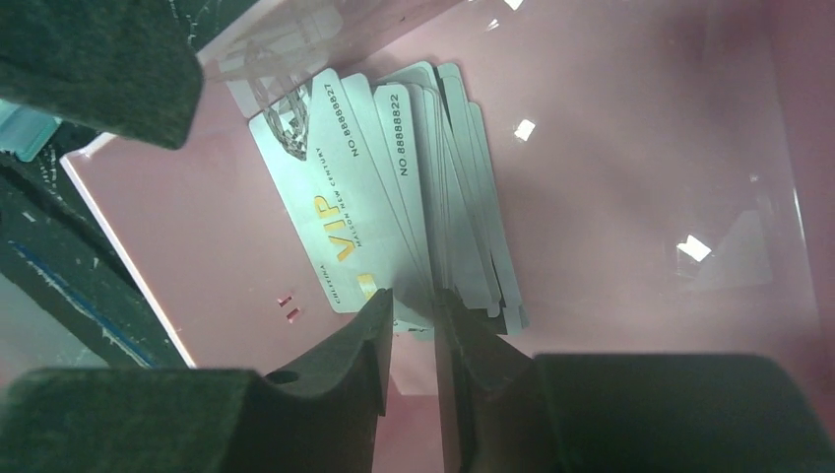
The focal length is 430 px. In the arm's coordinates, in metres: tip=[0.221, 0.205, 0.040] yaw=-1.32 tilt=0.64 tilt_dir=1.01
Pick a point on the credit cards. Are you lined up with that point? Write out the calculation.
Credit cards: pixel (375, 188)
Where the gripper would land if lowered vertically: (410, 277)
Error right in the image: about -0.012 m
Error up in the image: about 0.032 m
Image right, in the arm's axes = (cos(yaw), sin(yaw)) = (cos(-1.32), sin(-1.32)) = (0.248, -0.969)
Image up, in the arm's axes = (-sin(yaw), cos(yaw)) = (0.969, 0.248)
Move = error right * image right + error up * image up = -0.012 * (0.248, -0.969) + 0.032 * (0.969, 0.248) = (0.028, 0.020) m
Target = tip + move = (0.221, 0.205) + (0.028, 0.020) = (0.249, 0.225) m
Length of the move = sqrt(0.028^2 + 0.020^2) = 0.034 m
Lined up (within 0.02 m)? 0.034 >= 0.02, so no
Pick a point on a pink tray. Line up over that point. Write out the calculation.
Pink tray: pixel (641, 148)
Where the gripper would land if lowered vertically: (410, 277)
Error right in the image: about 0.068 m
Error up in the image: about 0.051 m
Image right, in the arm's axes = (cos(yaw), sin(yaw)) = (cos(-1.32), sin(-1.32)) = (0.248, -0.969)
Image up, in the arm's axes = (-sin(yaw), cos(yaw)) = (0.969, 0.248)
Move = error right * image right + error up * image up = 0.068 * (0.248, -0.969) + 0.051 * (0.969, 0.248) = (0.066, -0.053) m
Target = tip + move = (0.221, 0.205) + (0.066, -0.053) = (0.287, 0.152) m
Length of the move = sqrt(0.066^2 + (-0.053)^2) = 0.085 m
Lined up to begin with (within 0.02 m)? 0.085 >= 0.02, so no
